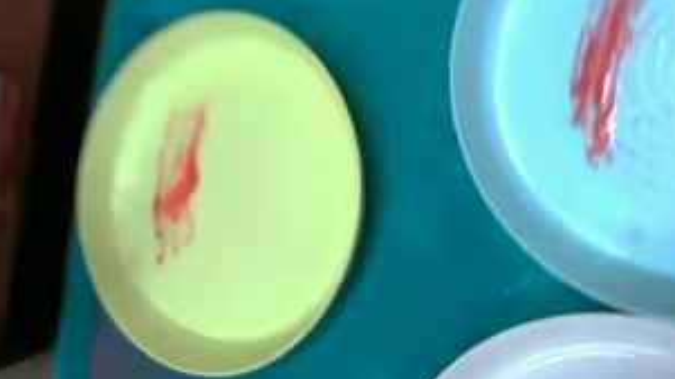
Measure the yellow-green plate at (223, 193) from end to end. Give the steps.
True size ~ 18.9 cm
Endpoints: (219, 12), (219, 375)
Size in pixels = 375 - 12 = 363 px
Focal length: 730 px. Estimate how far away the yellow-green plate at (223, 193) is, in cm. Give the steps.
Distance = focal length * true size / size in pixels = 730 * 18.9 / 363 = 38.0 cm
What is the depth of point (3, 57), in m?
0.506
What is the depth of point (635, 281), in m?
0.272
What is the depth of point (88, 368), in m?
0.440
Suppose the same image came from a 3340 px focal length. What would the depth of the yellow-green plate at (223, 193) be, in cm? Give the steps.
Distance = focal length * true size / size in pixels = 3340 * 18.9 / 363 = 173.9 cm
